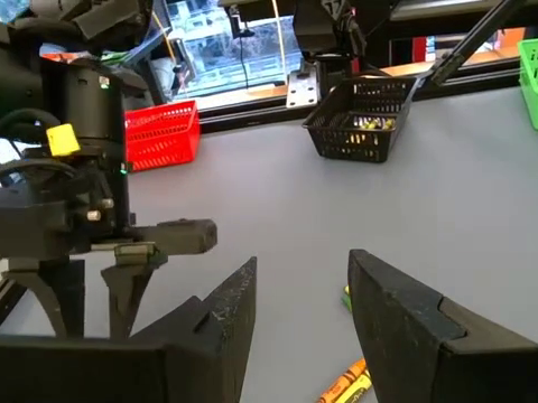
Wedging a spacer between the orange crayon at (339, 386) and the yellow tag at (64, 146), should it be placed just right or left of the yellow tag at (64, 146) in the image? Right.
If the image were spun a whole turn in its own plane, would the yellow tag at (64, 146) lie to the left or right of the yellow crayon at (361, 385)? Left.
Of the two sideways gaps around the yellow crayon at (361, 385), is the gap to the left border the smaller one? No.
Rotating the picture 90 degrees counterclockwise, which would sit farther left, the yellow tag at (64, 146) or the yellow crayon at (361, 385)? The yellow tag.
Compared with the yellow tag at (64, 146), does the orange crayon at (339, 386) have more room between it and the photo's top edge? Yes.
